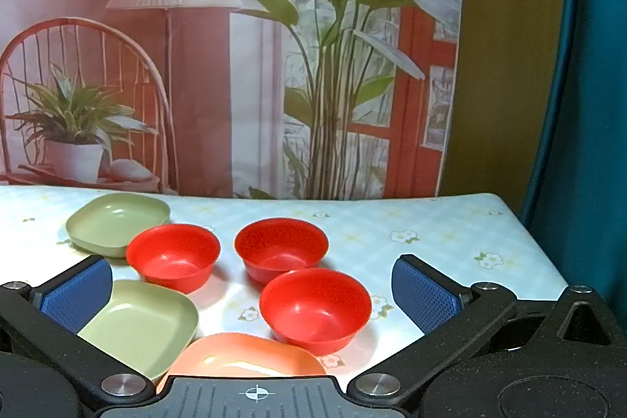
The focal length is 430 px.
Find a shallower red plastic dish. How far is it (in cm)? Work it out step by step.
Location: (273, 246)
Edges: (242, 258), (322, 231)
Apparent size = √((322 − 242)² + (258 − 231)²) = 84 px
Physical size ≈ 11.1 cm
Depth = focal length × physical size / apparent size = 430 × 11.1 / 84 = 56.8 cm
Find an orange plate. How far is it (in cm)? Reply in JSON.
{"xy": [231, 354], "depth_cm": 40.3}
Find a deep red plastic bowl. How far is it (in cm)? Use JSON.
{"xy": [315, 309], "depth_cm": 47.8}
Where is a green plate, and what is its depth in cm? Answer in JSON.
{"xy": [103, 228], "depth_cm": 65.1}
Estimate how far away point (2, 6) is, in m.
0.741
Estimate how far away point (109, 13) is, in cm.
72.6
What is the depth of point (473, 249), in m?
0.581
